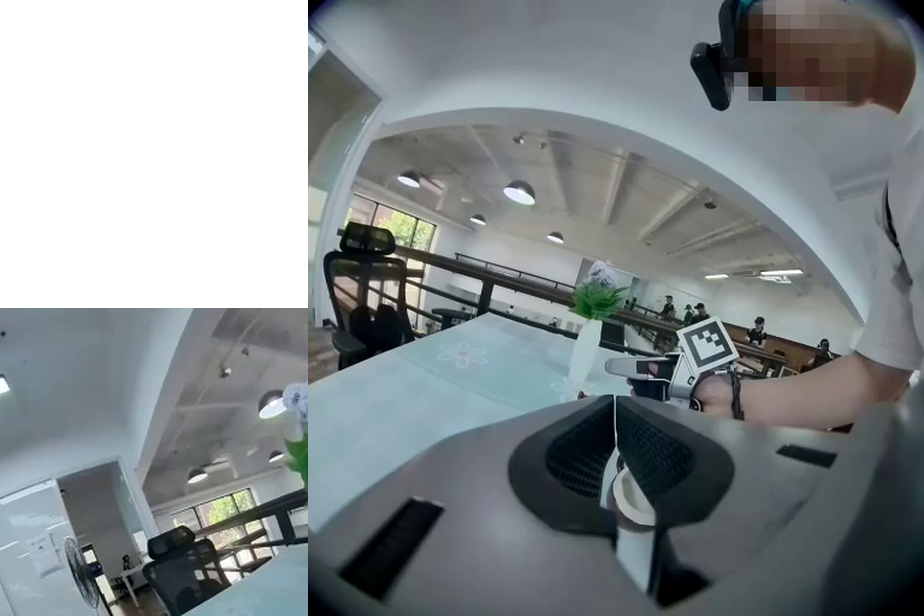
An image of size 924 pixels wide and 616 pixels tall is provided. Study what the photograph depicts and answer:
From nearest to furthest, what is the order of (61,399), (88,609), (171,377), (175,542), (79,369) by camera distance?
(175,542), (171,377), (88,609), (79,369), (61,399)

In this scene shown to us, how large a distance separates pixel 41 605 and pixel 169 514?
3417 millimetres

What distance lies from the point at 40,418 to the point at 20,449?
0.513m

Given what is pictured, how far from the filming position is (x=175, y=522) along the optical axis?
15.937 ft

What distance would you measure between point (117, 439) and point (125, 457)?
297 millimetres

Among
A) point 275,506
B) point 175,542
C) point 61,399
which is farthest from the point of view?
point 61,399

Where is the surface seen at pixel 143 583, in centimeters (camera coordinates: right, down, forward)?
(-34.9, 275.9, 429.1)

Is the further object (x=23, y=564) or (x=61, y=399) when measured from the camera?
(x=61, y=399)

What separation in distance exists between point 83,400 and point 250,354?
276.1cm

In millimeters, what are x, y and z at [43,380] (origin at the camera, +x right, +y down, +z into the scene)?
(-1460, -1133, 2822)

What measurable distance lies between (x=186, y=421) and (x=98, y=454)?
2.286 m

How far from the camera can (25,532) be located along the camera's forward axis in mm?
2422

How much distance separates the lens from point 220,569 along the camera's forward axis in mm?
1129

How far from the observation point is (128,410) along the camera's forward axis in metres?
2.873

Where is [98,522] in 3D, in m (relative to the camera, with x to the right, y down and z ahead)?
(-1.159, 1.149, 4.142)

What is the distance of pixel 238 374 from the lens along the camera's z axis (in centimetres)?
383.9

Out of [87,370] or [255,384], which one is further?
[255,384]

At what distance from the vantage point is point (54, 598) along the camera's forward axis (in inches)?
83.07

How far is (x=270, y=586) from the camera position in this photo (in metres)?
0.444

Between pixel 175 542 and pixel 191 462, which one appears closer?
pixel 175 542

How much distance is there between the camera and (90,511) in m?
4.211

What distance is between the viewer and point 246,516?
3.718 ft

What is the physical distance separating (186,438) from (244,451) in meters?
1.771
